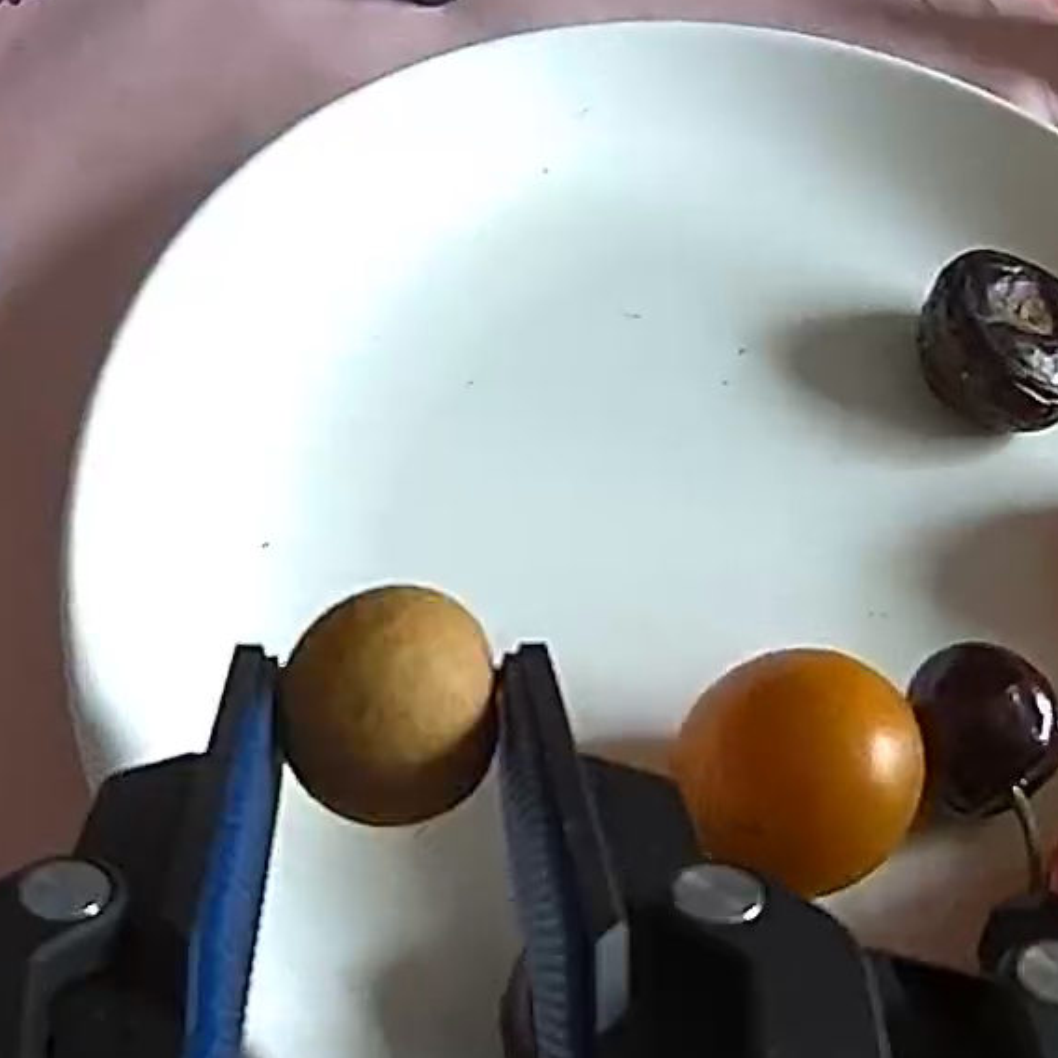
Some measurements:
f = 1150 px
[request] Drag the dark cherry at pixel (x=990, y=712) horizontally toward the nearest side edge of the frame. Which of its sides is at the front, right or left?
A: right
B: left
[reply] A: right
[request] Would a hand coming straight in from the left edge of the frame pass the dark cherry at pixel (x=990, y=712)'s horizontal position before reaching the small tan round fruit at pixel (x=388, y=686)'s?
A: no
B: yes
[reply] A: no
